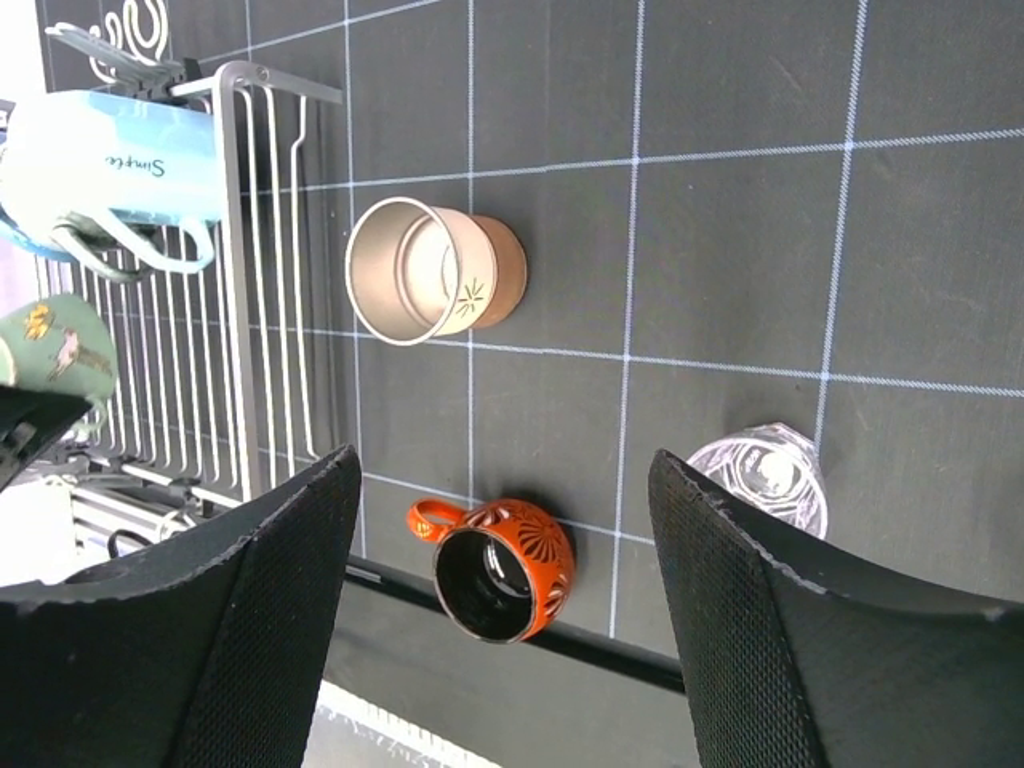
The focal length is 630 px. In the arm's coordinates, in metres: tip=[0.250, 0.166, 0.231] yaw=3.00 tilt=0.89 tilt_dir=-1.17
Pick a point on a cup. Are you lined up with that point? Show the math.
Cup: at (432, 271)
Spot straight below the gripper: (729, 367)
Gap right in the picture ≈ -0.180 m
Gap up in the picture ≈ 0.051 m
Picture right, in the arm's axes = (cos(yaw), sin(yaw)) = (cos(3.00), sin(3.00)) = (-0.990, 0.141)
Picture up, in the arm's axes = (-sin(yaw), cos(yaw)) = (-0.141, -0.990)
Move = gap right · picture right + gap up · picture up = -0.180 · (-0.990, 0.141) + 0.051 · (-0.141, -0.990) = (0.171, -0.076) m
New position = tip + move = (0.250, 0.166) + (0.171, -0.076) = (0.421, 0.090) m
Length of the move = √(0.171² + (-0.076)²) = 0.187 m
Lined up (within 0.02 m)? 0.187 ≥ 0.02, so no
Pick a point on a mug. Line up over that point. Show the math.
Mug: at (488, 592)
Spot straight below the gripper: (729, 367)
Gap right in the picture ≈ -0.134 m
Gap up in the picture ≈ -0.152 m
Picture right, in the arm's axes = (cos(yaw), sin(yaw)) = (cos(3.00), sin(3.00)) = (-0.990, 0.141)
Picture up, in the arm's axes = (-sin(yaw), cos(yaw)) = (-0.141, -0.990)
Move = gap right · picture right + gap up · picture up = -0.134 · (-0.990, 0.141) + (-0.152) · (-0.141, -0.990) = (0.154, 0.132) m
New position = tip + move = (0.250, 0.166) + (0.154, 0.132) = (0.404, 0.298) m
Length of the move = √(0.154² + 0.132²) = 0.203 m
Lined up already (within 0.02 m)? 0.203 ≥ 0.02, so no
